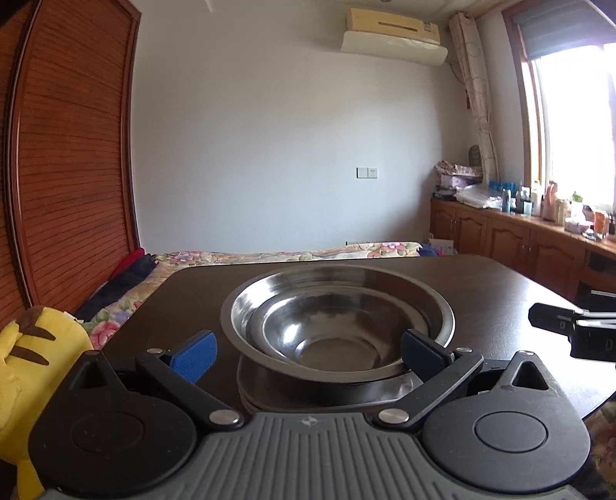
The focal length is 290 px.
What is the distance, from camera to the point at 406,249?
151.2 cm

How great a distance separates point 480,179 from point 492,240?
2.282 feet

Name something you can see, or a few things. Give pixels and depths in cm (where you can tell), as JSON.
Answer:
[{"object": "wooden wardrobe", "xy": [73, 173]}, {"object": "smaller steel bowl", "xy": [330, 339], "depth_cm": 24.8}, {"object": "yellow plush toy", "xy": [34, 346]}, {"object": "floral cover", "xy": [269, 255]}, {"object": "dark wooden table", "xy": [481, 292], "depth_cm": 41.1}, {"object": "wide steel bowl", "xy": [335, 284], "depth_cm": 27.1}]

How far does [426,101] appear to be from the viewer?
2.037 m

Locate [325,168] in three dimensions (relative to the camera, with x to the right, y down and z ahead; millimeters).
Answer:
(101, -779, 2158)

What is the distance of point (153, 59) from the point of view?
1680mm

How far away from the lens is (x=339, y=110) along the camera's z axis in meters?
2.021

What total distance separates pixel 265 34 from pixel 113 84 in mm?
1496

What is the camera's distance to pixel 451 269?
20.17 inches

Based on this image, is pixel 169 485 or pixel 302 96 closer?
pixel 169 485

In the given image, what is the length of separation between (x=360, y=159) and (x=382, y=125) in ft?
1.151

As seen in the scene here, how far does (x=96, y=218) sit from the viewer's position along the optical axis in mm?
891

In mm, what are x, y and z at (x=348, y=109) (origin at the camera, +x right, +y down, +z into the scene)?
(286, -1261, 2023)

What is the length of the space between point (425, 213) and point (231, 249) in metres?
1.672

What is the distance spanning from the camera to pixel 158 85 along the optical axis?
176.9 cm

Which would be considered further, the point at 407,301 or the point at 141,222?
the point at 141,222

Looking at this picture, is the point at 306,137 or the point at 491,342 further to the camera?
the point at 306,137

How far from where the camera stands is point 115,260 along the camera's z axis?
1.041 m
